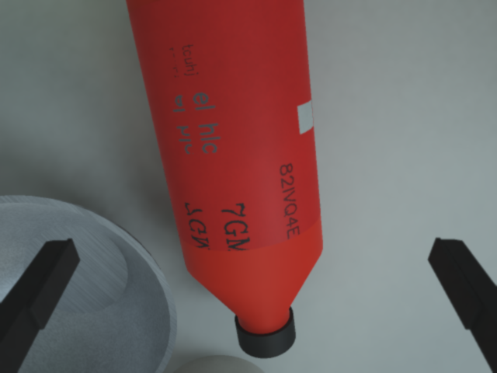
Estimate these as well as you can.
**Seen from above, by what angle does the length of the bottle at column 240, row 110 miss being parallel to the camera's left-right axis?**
82°

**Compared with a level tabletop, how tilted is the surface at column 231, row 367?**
84°

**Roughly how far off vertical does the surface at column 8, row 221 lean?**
37°

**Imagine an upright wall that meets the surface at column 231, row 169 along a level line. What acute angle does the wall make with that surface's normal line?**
4°

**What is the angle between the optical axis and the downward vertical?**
19°

